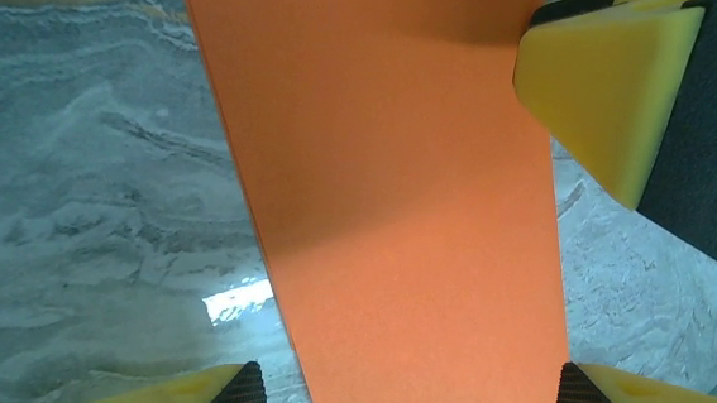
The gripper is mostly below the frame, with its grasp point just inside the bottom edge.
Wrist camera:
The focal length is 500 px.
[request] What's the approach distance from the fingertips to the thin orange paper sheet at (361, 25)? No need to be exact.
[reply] about 4 cm
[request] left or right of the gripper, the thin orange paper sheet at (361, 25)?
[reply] left
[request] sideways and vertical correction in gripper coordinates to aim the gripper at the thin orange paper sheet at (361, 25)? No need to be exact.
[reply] 1 cm to the left / 6 cm up
